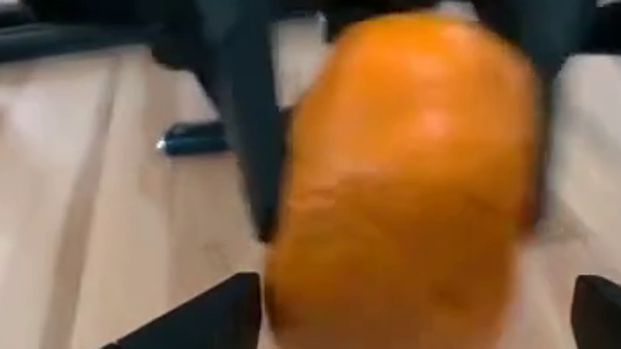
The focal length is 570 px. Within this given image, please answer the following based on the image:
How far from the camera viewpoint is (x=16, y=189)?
36.3 cm

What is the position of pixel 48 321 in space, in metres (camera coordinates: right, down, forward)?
(-0.124, 0.071, 0.284)

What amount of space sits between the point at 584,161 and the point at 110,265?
268 millimetres

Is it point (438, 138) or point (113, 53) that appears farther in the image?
point (113, 53)

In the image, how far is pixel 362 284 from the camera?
0.318 feet

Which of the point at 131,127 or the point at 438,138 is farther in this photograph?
the point at 131,127

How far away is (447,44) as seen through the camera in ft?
0.306

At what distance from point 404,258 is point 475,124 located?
24mm

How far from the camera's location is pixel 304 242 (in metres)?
0.097

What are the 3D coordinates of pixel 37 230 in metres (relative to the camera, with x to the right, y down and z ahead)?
(-0.151, 0.031, 0.335)

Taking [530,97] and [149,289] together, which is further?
[149,289]

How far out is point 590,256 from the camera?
10.67 inches

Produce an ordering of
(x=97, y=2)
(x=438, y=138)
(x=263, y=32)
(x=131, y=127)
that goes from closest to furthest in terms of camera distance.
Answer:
(x=438, y=138) → (x=263, y=32) → (x=97, y=2) → (x=131, y=127)

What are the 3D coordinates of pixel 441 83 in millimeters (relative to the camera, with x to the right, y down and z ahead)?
(21, -14, 90)

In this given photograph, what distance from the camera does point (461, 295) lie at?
0.095 metres

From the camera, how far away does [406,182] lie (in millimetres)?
88

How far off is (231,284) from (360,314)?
2.3 centimetres

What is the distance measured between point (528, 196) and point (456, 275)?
1.8cm

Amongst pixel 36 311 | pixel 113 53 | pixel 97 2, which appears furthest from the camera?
pixel 113 53

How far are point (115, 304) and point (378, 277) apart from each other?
0.223 metres

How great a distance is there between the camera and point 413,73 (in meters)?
0.091

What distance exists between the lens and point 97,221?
0.334 m

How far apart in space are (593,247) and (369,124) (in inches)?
9.05
